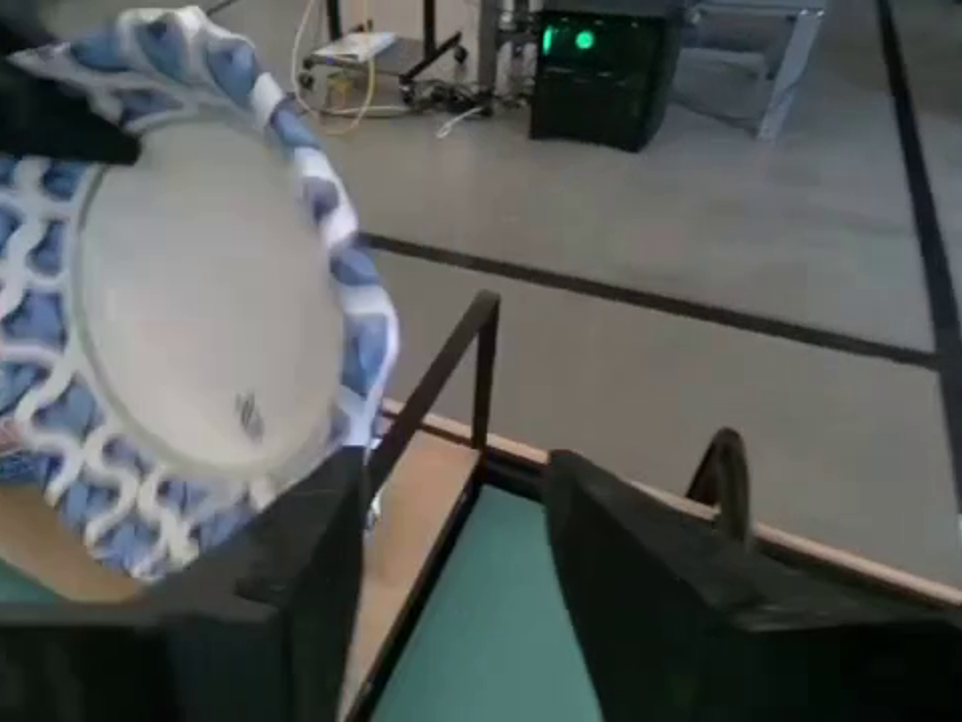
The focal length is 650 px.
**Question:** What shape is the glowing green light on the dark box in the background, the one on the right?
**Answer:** It is round.

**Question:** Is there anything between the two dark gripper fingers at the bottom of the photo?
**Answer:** No, the gap between those two fingers is empty.

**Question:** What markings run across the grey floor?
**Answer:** Dark straight lines

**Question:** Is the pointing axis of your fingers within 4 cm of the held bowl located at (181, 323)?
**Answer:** no

